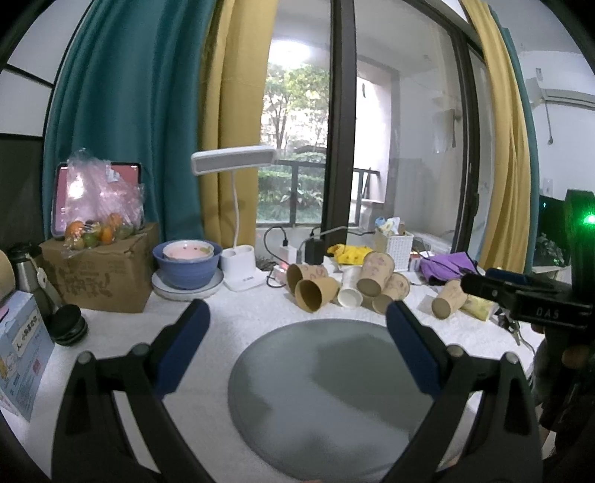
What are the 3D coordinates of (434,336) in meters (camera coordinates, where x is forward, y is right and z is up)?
(0.075, 0.057, -0.039)

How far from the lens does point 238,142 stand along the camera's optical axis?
0.477 metres

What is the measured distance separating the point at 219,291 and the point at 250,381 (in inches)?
10.64

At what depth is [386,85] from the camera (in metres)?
0.672

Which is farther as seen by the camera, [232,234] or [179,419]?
[232,234]

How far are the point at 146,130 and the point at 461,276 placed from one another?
942 millimetres

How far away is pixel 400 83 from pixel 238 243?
86.4 centimetres

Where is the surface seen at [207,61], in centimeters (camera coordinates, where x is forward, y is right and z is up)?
(36.3, -19.8, 40.1)

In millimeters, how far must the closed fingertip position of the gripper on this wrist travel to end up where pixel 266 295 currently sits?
390

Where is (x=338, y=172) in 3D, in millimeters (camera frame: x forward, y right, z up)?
(677, 132, 213)

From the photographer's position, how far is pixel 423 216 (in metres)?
0.956

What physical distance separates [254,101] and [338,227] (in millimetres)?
462

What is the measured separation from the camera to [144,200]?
0.492 metres

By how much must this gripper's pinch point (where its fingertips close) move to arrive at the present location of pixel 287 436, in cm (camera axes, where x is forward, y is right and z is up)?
(5.1, -0.9, -17.9)

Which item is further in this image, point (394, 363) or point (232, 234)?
point (232, 234)

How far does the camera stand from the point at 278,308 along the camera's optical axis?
0.454 metres

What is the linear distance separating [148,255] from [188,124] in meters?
0.303

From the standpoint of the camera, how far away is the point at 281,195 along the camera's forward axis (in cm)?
72.8

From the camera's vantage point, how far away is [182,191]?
19.18 inches

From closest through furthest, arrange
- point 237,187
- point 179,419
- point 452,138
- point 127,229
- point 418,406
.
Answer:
point 179,419 < point 418,406 < point 127,229 < point 237,187 < point 452,138

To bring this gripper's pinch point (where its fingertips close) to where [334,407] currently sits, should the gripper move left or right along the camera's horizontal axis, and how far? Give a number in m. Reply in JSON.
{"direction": "right", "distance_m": 0.048}

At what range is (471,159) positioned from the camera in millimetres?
891

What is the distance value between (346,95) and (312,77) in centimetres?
13.5

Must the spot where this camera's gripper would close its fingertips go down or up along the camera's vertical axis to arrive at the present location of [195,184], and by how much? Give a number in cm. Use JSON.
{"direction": "up", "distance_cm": 16.8}

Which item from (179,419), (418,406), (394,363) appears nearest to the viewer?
(179,419)

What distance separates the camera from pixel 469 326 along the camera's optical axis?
358 mm

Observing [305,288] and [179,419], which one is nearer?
[179,419]
